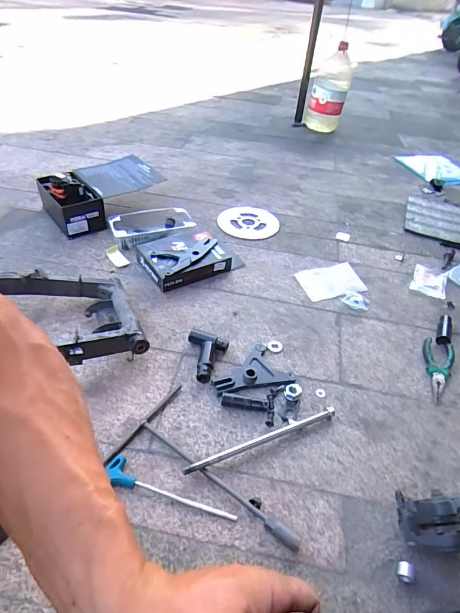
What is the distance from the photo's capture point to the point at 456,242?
108.5 cm

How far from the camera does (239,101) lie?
71.13 inches

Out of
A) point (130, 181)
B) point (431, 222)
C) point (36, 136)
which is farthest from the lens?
point (36, 136)

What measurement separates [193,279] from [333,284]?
0.32 m

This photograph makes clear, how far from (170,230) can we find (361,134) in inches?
46.18

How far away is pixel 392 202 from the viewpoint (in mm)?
1227

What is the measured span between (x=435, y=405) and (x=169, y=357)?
47.4cm

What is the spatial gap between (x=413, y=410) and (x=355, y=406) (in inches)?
3.90

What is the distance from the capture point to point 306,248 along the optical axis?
1.02 m

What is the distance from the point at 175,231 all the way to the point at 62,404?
2.418ft

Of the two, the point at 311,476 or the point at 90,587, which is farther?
the point at 311,476

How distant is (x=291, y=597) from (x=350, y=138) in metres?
1.74

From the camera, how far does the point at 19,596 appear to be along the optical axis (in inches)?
17.31

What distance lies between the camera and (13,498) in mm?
219

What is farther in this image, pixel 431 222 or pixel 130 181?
pixel 431 222

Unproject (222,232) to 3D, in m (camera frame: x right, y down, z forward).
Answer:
(-0.019, -0.200, 1.051)

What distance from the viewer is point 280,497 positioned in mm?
545

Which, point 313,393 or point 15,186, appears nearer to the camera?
point 313,393

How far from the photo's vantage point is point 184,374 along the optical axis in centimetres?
68.6

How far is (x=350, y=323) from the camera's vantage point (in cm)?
81.9

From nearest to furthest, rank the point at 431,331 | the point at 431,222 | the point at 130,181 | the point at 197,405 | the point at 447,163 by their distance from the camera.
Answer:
the point at 197,405 → the point at 431,331 → the point at 130,181 → the point at 431,222 → the point at 447,163

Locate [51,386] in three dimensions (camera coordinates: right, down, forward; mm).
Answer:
(-114, 51, 249)

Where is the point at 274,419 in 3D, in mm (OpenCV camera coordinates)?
(72, 183, 632)
